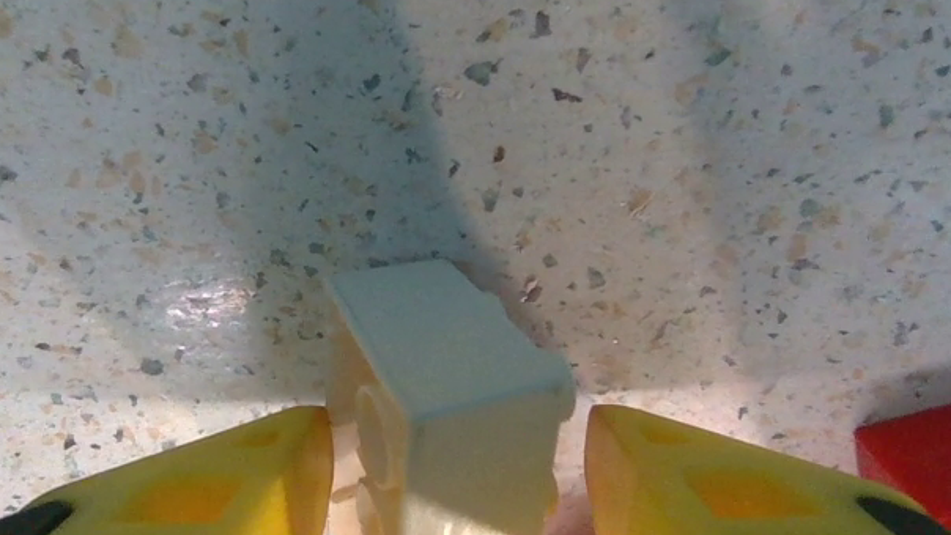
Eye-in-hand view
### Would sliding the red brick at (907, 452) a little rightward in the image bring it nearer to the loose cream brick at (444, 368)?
no

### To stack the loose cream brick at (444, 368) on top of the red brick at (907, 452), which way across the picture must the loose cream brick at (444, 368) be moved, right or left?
right

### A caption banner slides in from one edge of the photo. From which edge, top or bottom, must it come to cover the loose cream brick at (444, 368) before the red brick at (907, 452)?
top

